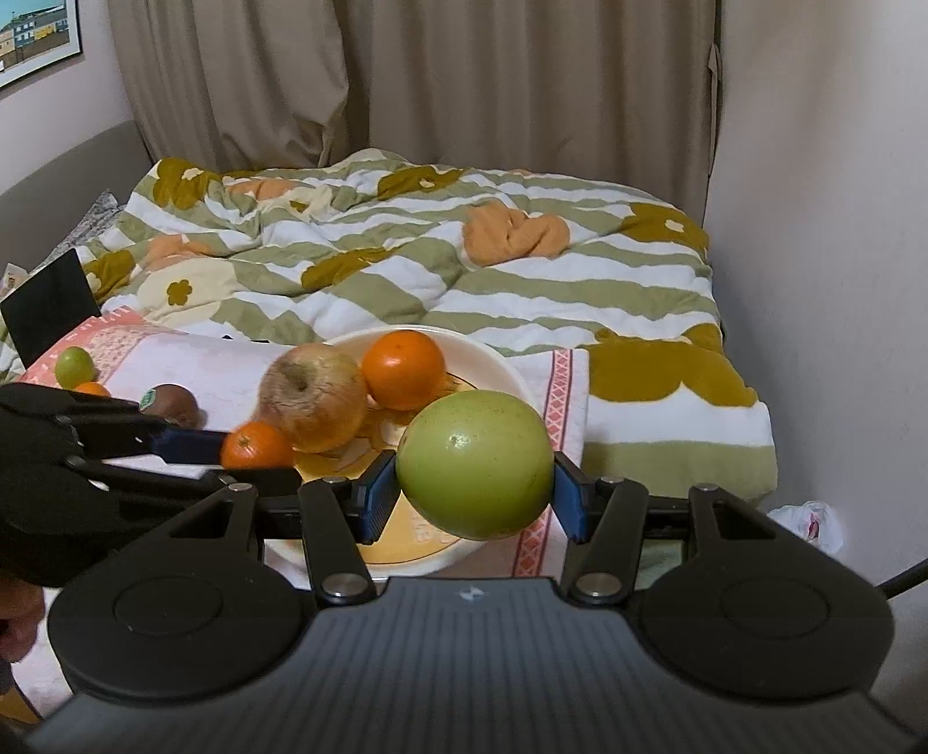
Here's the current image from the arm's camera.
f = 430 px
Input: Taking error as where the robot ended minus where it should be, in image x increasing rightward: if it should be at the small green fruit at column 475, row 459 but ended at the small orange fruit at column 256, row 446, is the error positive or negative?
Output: negative
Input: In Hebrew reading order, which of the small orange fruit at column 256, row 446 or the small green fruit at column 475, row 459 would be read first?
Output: the small green fruit
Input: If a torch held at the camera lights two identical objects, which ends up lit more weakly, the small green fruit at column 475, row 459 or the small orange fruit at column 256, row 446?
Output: the small orange fruit
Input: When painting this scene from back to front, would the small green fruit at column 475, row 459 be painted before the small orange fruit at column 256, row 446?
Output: no
